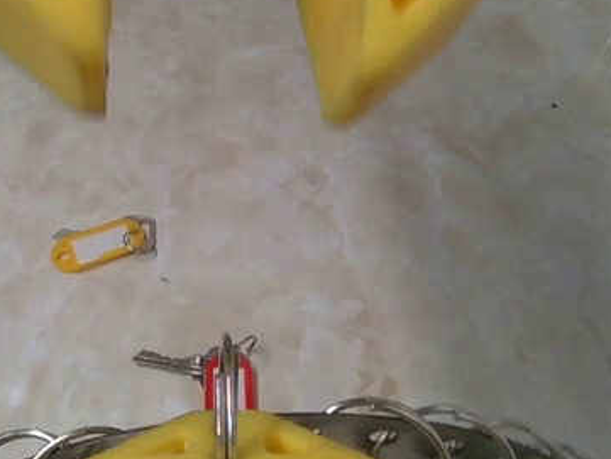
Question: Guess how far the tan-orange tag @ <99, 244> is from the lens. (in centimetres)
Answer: 33.7

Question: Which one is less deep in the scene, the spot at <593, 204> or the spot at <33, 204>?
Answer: spot at <33, 204>

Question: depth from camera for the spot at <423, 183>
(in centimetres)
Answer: 40.2

